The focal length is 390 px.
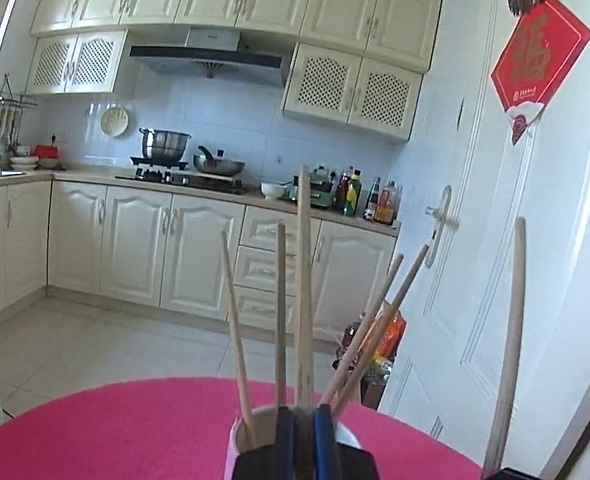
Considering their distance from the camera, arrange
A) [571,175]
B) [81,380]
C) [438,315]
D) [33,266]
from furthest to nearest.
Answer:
[33,266]
[81,380]
[438,315]
[571,175]

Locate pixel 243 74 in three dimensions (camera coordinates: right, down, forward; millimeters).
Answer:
(-316, -1046, 2288)

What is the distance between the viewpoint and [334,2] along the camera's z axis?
2025mm

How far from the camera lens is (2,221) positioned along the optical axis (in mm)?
1639

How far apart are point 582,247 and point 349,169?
6.865 feet

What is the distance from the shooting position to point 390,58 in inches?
82.70

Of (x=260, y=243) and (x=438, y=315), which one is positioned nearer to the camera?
(x=438, y=315)

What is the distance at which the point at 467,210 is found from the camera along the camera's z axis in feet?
3.08

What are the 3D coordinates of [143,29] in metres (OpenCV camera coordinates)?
(-0.941, -1.401, 2.131)

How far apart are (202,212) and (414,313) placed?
1335 millimetres

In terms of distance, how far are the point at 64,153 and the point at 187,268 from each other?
1466 mm

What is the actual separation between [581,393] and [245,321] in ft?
6.44

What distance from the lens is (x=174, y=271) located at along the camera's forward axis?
2169mm

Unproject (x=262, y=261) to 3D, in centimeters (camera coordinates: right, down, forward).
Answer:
(-17.5, 11.3, 214.2)

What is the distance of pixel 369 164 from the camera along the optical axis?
2.50 metres

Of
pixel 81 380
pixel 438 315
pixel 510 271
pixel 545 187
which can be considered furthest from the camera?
pixel 81 380

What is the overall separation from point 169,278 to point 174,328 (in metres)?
0.29

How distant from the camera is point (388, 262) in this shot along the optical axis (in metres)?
2.12

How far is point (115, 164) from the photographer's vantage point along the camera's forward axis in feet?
8.37

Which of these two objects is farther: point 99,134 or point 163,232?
point 99,134

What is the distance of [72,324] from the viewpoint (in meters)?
1.92

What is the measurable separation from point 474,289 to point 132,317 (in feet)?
6.45

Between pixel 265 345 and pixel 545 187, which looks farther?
pixel 265 345
